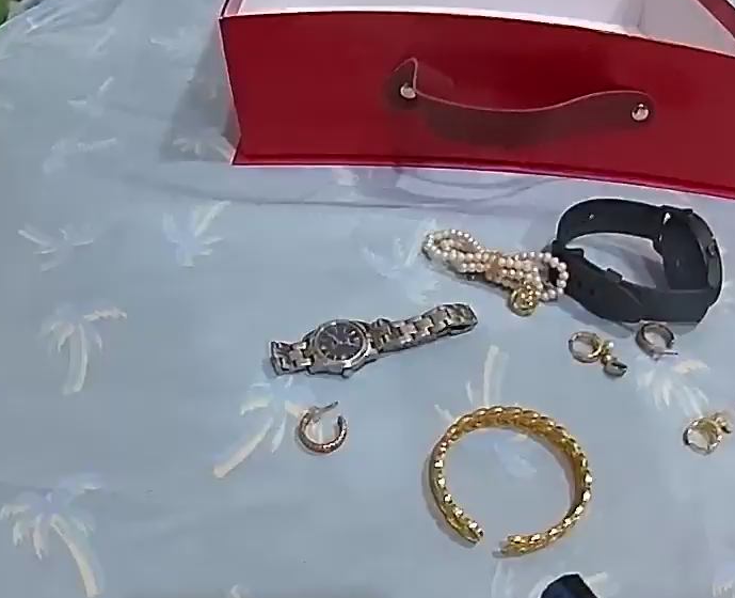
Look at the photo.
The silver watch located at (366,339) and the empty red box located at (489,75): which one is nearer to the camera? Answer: The silver watch.
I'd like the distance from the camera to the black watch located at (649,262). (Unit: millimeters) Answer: Approximately 320 mm.
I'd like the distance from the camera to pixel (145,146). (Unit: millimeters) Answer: Approximately 392 mm.
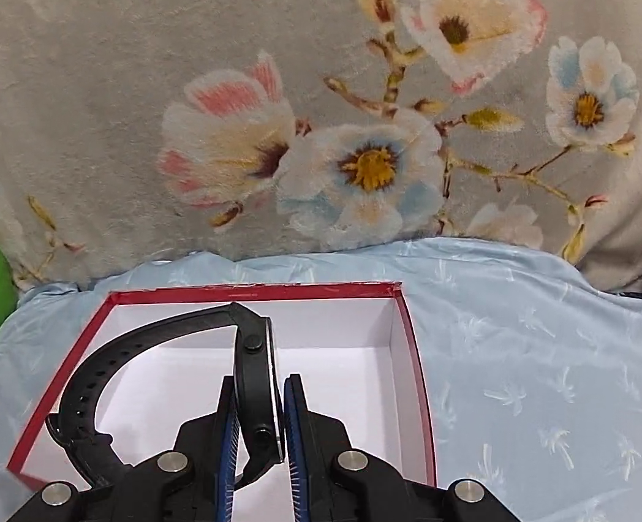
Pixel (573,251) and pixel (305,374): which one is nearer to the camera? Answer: Pixel (305,374).
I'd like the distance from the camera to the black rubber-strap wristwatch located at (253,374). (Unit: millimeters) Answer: Approximately 105 mm.
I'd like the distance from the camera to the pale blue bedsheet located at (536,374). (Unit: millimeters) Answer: Approximately 376 mm.
